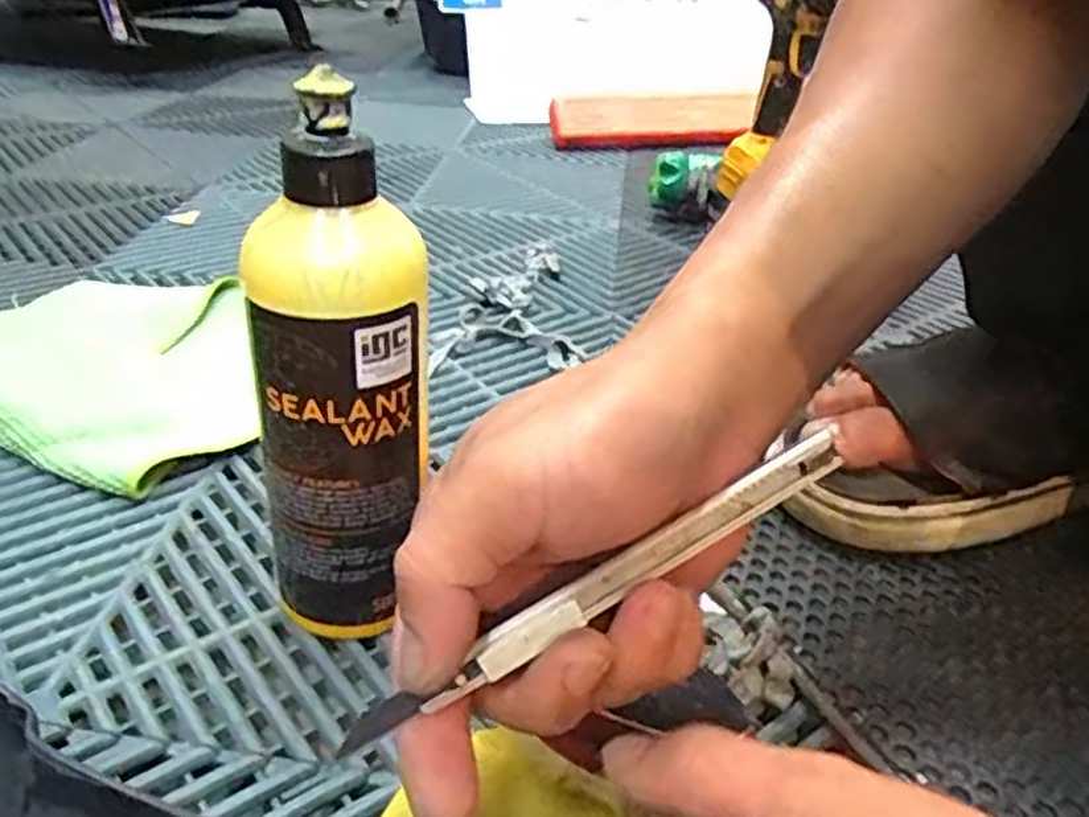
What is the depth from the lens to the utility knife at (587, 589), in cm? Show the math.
Opposite edges: (336, 754), (835, 443)
Actual size across the line of sight ≈ 15.7 cm
Apparent size = √((835 - 336)² + (754 - 443)²) = 588 px
Focal length ≈ 880 px
Distance = focal length × actual size / apparent size = 880 × 15.7 / 588 = 23.5 cm
